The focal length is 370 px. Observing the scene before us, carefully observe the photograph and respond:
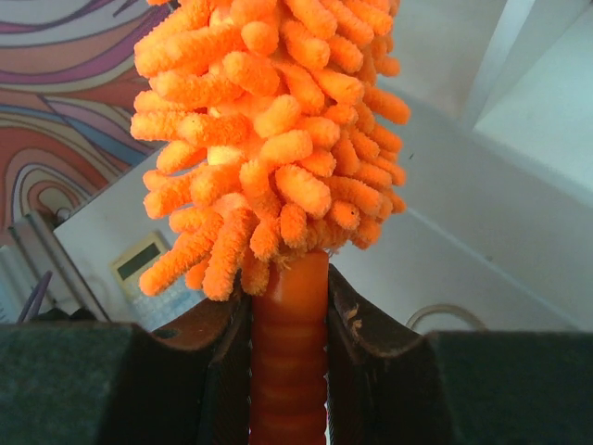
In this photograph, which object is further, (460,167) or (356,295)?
(460,167)

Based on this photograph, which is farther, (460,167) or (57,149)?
(57,149)

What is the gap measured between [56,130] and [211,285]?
1.886 feet

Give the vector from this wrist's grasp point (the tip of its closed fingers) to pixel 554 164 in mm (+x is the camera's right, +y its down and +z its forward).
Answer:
(147, -52, 54)

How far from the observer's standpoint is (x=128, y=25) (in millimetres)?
519

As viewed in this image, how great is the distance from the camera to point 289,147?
0.292 feet

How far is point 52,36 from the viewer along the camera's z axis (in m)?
0.466

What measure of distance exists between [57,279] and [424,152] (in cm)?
50.8

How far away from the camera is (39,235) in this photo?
557mm

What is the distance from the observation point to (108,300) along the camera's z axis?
48.5cm

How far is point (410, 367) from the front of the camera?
0.140 feet

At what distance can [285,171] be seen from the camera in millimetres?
92

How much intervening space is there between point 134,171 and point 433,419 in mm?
624

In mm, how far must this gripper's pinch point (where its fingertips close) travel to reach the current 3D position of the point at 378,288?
310

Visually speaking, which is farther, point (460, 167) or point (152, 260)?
point (152, 260)

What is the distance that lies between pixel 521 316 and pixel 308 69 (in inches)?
16.21

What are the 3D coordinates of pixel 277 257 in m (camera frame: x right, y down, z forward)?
(-0.005, 0.008, 0.100)

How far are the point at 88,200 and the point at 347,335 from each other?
0.680 metres

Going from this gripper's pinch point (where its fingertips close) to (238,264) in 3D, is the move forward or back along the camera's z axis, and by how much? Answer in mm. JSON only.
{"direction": "back", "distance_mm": 52}

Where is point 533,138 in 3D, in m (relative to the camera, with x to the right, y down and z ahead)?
(0.139, -0.051, 0.213)

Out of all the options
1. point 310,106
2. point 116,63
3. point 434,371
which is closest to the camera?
point 434,371

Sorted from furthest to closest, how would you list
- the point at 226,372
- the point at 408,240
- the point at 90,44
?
1. the point at 90,44
2. the point at 408,240
3. the point at 226,372

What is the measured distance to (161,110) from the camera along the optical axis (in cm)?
9.8

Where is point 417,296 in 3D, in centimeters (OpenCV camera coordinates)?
(14.2, 8.1, 42.6)

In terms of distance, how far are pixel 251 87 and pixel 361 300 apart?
0.206ft

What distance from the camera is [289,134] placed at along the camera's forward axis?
0.089 metres

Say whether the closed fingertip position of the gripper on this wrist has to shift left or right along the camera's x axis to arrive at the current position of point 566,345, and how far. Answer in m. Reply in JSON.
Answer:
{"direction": "right", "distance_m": 0.027}
